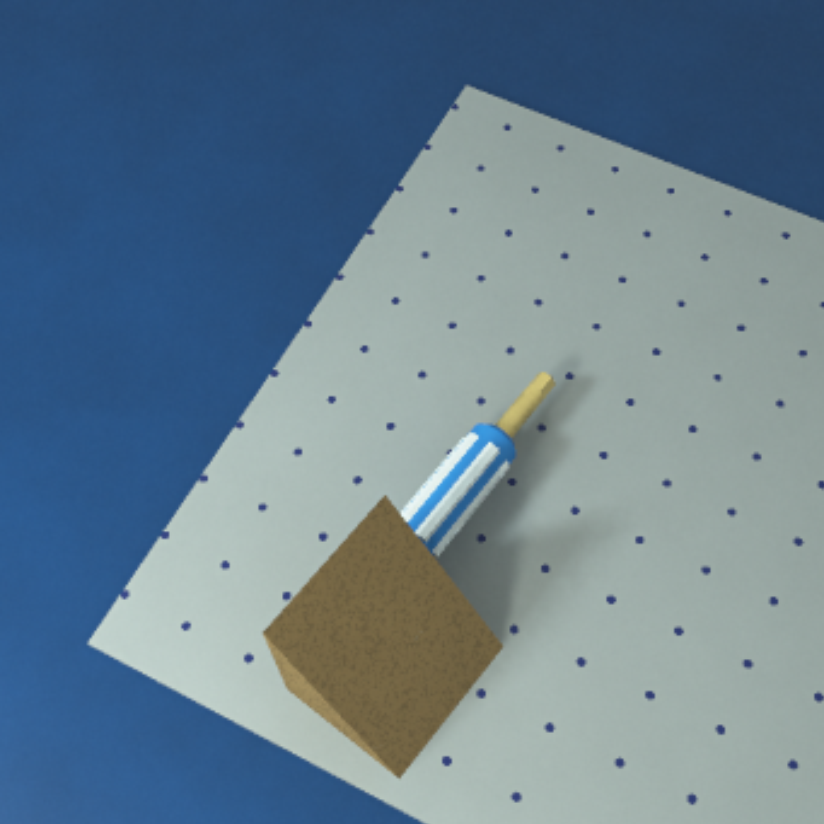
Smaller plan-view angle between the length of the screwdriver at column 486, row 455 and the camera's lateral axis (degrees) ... 52
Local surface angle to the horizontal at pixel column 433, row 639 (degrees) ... 50
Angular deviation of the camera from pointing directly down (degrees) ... 29
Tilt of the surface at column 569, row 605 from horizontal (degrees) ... 0
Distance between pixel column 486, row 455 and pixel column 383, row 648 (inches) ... 4
